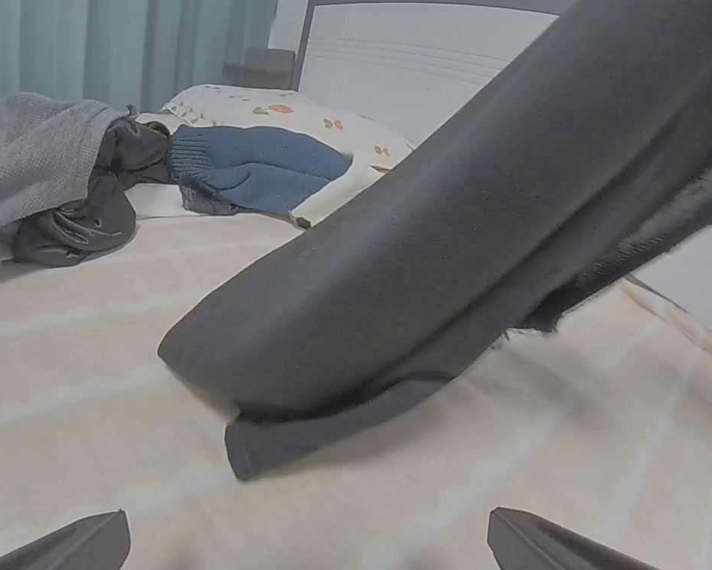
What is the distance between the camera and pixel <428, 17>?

859 millimeters

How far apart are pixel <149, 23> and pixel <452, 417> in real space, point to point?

1585 millimeters

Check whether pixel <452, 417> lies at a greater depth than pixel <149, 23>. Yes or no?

no

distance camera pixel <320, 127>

765 millimeters

